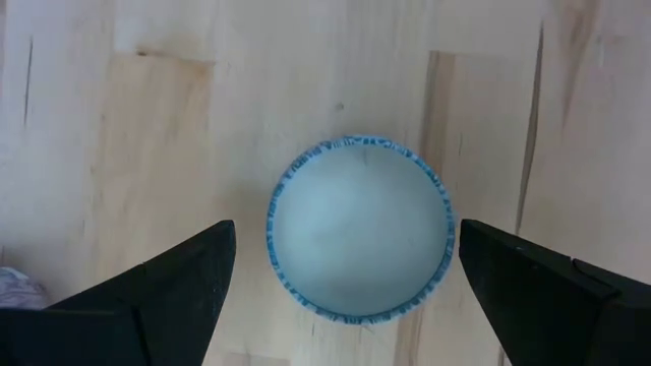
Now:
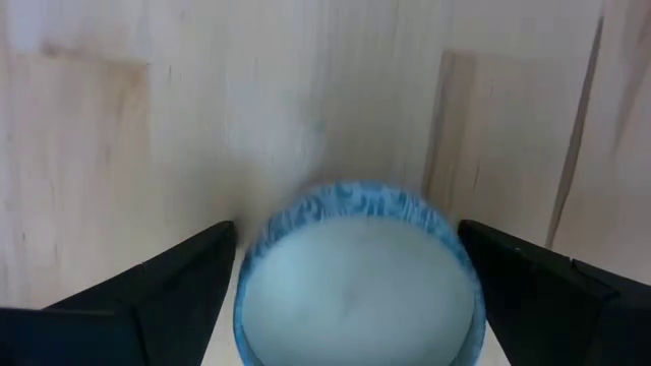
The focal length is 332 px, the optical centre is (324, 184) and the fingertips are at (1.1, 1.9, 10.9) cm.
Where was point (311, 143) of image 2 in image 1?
[333, 124]
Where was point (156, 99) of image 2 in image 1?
[216, 87]
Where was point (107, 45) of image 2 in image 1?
[185, 45]
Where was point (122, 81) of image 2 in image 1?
[191, 76]
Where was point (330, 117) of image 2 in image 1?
[347, 103]
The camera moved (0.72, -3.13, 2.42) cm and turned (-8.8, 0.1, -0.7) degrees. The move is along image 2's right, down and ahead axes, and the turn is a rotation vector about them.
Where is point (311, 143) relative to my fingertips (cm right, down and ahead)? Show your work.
Same point in image 1: (333, 124)
Lens distortion: small
With the camera's turn undone = (333, 124) rotated by (8.8, -0.1, 0.7) degrees = (334, 70)
Parallax in y = 70 - 143 = -73 px
Pixels from centre = 70 - 184 = -114 px
Depth = (focal length * move down - pixels from centre * move ahead) / parallax = (332 * (-3.13) - (-114) * 2.42) / (-73) = (-1039.16 - (-275.88)) / (-73) = -763.28 / (-73) = 10.5 cm
Right of the camera = (x - centre x) * depth / focal length = (311 - 324) * 10.5 / 332 = -0.4 cm
Down from the camera = (y - centre y) * depth / focal length = (143 - 184) * 10.5 / 332 = -1.3 cm
From the fingertips = (right, down, depth) - fingertips = (-0.4, -1.3, 10.5) - (1.1, 1.9, 10.9) = (-1.5, -3.2, -0.4) cm
Between the fingers? no
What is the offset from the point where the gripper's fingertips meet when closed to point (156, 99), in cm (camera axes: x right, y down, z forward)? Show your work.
Same point in image 1: (216, 87)
Lens distortion: small
With the camera's turn undone = (216, 87) rotated by (8.8, -0.1, 0.7) degrees = (210, 27)
Parallax in y = 27 - 99 = -72 px
Pixels from centre = 27 - 184 = -157 px
Depth = (focal length * move down - pixels from centre * move ahead) / parallax = (332 * (-3.13) - (-157) * 2.42) / (-72) = (-1039.16 - (-379.94)) / (-72) = -659.22 / (-72) = 9.2 cm
Right of the camera = (x - centre x) * depth / focal length = (156 - 324) * 9.2 / 332 = -4.7 cm
Down from the camera = (y - centre y) * depth / focal length = (99 - 184) * 9.2 / 332 = -2.4 cm
From the fingertips = (right, down, depth) - fingertips = (-4.7, -2.4, 9.2) - (1.1, 1.9, 10.9) = (-5.8, -4.3, -1.7) cm
Between the fingers? no
